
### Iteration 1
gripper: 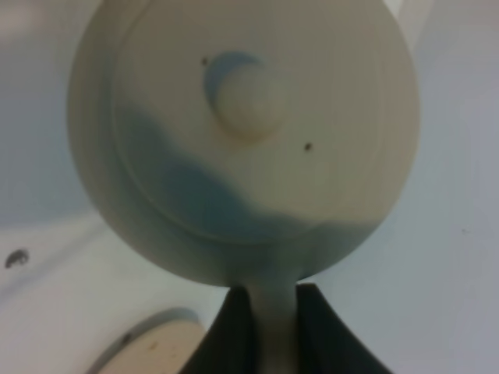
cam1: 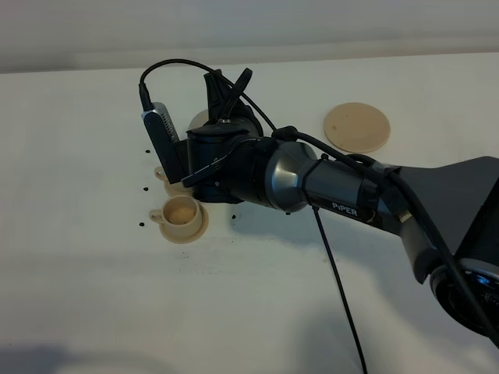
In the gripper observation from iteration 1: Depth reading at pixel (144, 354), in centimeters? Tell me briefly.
Somewhere near 29.8 centimeters.

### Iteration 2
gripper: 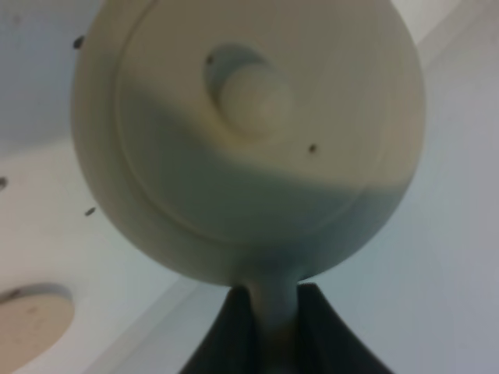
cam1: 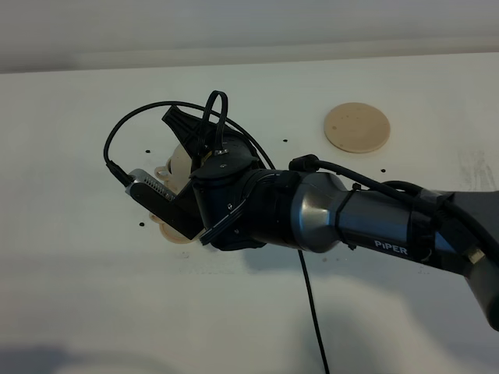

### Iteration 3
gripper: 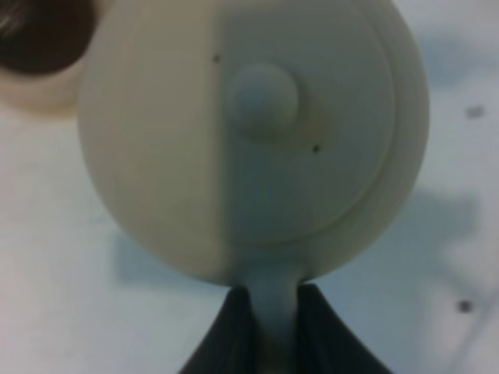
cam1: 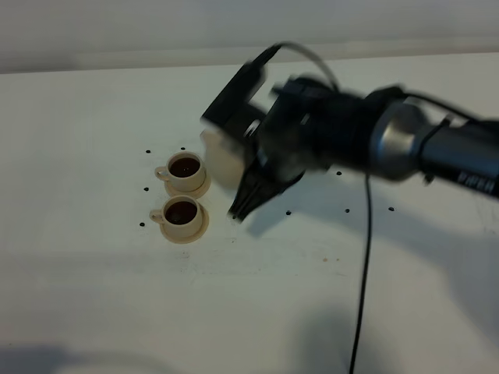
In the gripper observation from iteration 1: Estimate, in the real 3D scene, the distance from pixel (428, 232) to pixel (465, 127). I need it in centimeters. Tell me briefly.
Straight line: 9.0 centimeters.
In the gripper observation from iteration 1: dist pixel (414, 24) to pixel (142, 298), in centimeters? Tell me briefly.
Close to 27.7 centimeters.
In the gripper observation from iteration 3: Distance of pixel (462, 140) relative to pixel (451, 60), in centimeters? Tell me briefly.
Straight line: 4.6 centimeters.
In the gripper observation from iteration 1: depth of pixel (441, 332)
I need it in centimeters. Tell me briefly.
Roughly 40.3 centimeters from the viewpoint.
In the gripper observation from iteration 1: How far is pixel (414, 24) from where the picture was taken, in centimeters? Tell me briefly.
Roughly 36.0 centimeters.
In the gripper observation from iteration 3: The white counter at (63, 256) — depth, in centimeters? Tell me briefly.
Maybe 21.7 centimeters.
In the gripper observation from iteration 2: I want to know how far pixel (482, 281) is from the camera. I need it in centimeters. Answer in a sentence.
I'd estimate 40.4 centimeters.
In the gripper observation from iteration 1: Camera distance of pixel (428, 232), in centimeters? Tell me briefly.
Close to 39.5 centimeters.
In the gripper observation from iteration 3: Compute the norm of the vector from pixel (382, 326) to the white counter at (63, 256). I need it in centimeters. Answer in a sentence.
My estimate is 16.8 centimeters.
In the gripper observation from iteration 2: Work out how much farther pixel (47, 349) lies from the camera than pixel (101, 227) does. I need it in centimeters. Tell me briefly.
8.6 centimeters.
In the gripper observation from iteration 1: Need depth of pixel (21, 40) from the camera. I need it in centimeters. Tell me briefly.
Maybe 16.1 centimeters.
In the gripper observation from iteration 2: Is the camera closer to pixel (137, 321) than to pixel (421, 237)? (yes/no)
no
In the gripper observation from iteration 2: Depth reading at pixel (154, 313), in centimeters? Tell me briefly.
Close to 51.1 centimeters.
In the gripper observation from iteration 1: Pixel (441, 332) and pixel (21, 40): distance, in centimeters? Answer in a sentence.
I get 37.9 centimeters.
